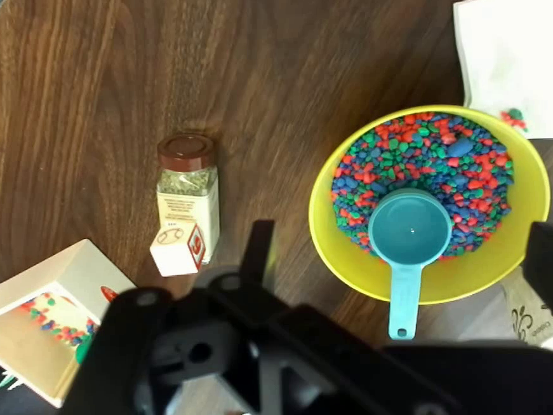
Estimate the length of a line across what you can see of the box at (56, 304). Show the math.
True span ≈ 15.7 cm
Edges: (6, 371), (98, 248)
Span in the image = √((98 - 6)² + (371 - 248)²) = 154 px
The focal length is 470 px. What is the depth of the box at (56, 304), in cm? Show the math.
Depth = focal length × true span / span in the image = 470 × 15.7 / 154 = 47.9 cm
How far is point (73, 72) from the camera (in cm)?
36.9
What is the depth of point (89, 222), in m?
0.446
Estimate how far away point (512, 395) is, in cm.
8.2
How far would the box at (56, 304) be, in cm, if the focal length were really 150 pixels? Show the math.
Depth = focal length × true span / span in the image = 150 × 15.7 / 154 = 15.3 cm
